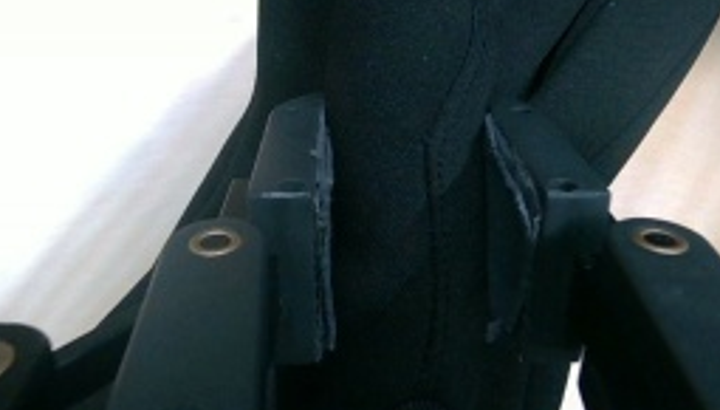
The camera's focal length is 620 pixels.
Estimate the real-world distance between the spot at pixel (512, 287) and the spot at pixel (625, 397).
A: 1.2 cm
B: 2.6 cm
B: 2.6 cm
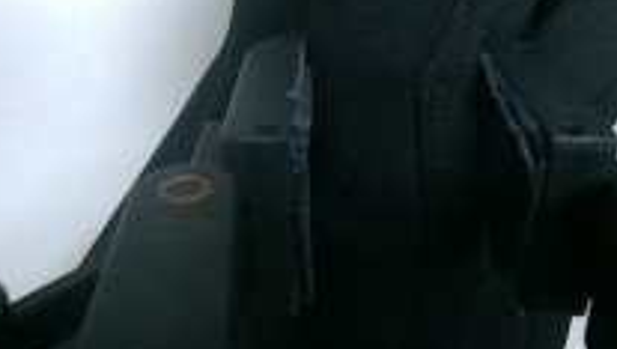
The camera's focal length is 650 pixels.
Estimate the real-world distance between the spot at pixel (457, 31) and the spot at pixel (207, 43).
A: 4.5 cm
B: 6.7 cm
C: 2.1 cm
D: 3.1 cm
B: 6.7 cm
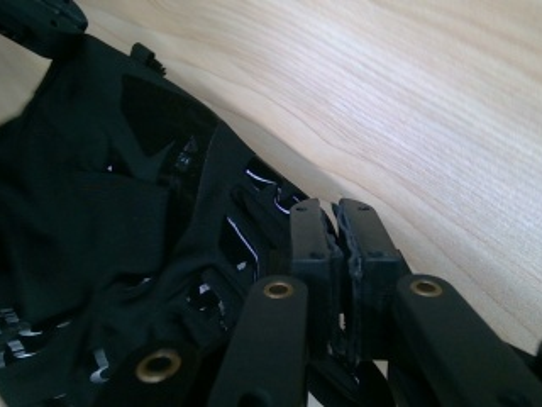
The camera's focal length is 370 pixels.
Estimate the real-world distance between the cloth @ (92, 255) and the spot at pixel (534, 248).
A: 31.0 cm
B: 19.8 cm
B: 19.8 cm
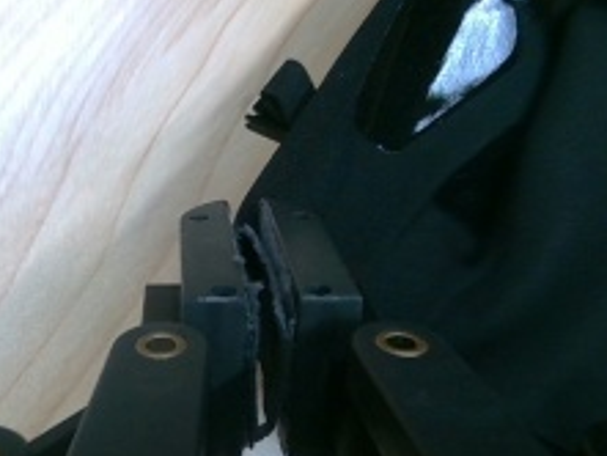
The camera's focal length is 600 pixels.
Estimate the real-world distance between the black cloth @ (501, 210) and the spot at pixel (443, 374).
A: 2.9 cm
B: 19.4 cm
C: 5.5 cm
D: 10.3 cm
D: 10.3 cm
